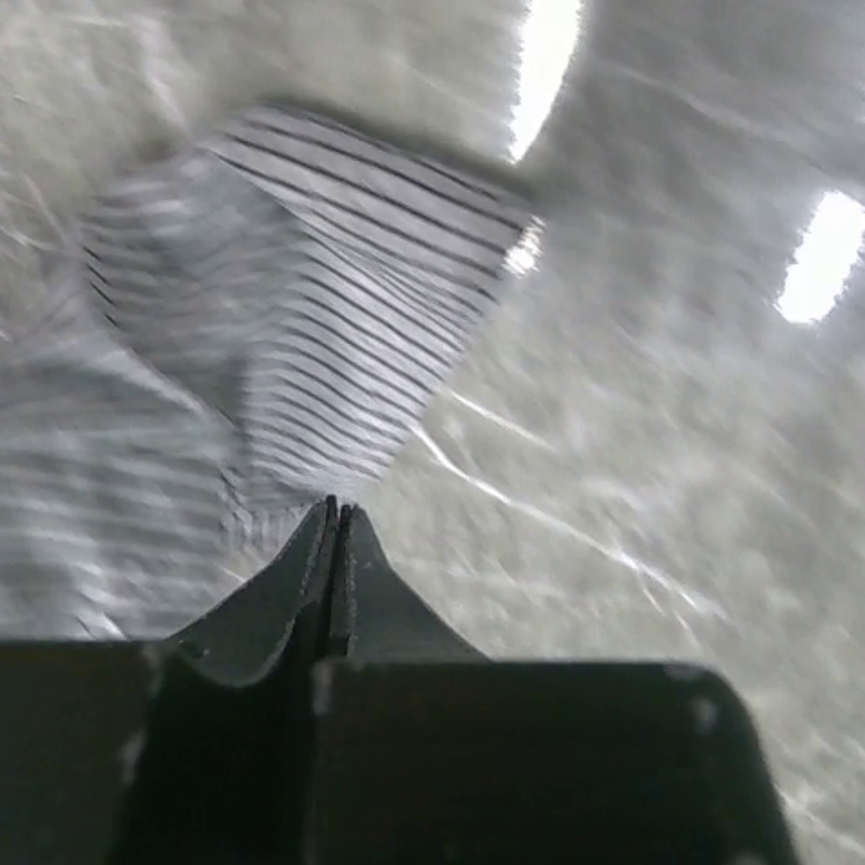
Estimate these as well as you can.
fingers to the striped cloth at (274, 290) forward along the gripper's axis: 7.7 cm
the striped cloth at (274, 290) lateral displacement relative to the gripper: left 2.2 cm
